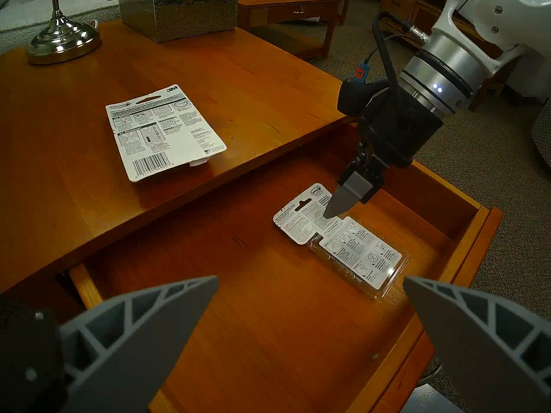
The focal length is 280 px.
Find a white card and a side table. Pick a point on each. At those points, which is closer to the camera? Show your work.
White card: at (165, 132), depth ≈ 30.2 cm
Side table: at (58, 171), depth ≈ 26.6 cm
Depths: 26.6 < 30.2
Closer to the camera: side table
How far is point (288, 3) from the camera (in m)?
1.58
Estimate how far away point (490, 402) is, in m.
0.06
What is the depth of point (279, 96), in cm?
45.0
